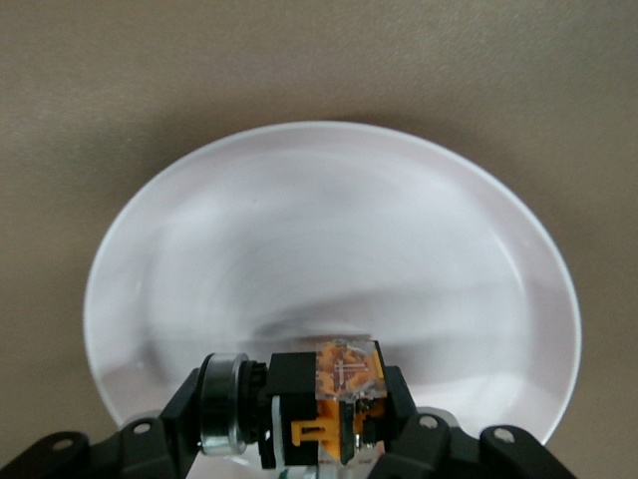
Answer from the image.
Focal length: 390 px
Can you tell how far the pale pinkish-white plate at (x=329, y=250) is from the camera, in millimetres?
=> 145 millimetres
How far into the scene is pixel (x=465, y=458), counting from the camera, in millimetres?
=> 102 millimetres
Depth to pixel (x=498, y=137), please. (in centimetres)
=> 12.9 centimetres
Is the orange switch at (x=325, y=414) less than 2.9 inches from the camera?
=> no
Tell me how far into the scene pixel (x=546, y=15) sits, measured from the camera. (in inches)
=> 4.6 inches
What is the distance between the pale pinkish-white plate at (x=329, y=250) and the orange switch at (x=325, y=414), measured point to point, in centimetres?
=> 5.6 centimetres
